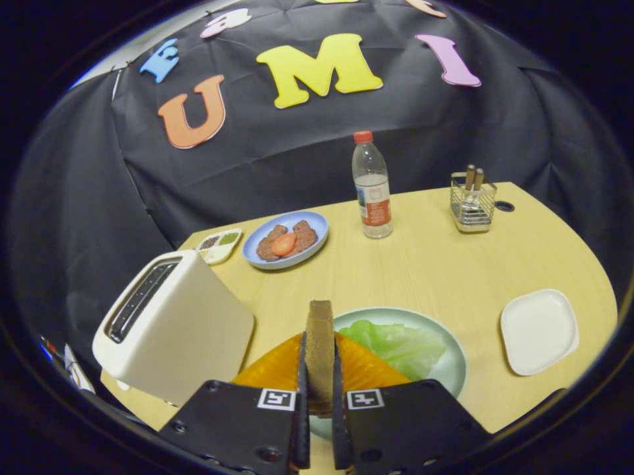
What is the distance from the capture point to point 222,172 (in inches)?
27.66

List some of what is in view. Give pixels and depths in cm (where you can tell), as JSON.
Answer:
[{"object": "clear plastic bottle", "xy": [372, 189]}, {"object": "blue plate", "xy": [316, 227], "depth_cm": 50.5}, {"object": "pale green plate", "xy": [455, 359], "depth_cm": 15.4}, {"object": "wire holder", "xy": [472, 206]}, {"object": "small divided dish", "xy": [219, 246], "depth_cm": 55.3}, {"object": "white square tray", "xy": [538, 330]}]

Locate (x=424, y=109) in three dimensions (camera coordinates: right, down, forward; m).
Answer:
(0.341, -0.479, 0.494)

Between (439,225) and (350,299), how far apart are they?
0.27 meters

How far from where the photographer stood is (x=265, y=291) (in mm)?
369

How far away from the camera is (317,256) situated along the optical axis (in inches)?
16.88

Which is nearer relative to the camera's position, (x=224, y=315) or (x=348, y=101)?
(x=224, y=315)

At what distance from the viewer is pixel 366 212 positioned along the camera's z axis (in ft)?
1.31

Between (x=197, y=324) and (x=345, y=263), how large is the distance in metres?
0.28

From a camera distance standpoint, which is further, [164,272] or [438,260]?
[438,260]

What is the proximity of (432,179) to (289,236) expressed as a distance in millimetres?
545

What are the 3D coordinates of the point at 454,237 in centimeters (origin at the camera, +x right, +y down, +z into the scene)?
(27.1, -0.2, 35.6)

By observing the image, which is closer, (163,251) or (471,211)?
(471,211)

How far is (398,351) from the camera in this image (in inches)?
7.43

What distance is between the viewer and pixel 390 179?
670 mm

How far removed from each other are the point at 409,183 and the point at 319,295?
0.56m

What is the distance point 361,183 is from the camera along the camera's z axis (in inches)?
14.31

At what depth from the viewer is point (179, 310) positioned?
0.17m
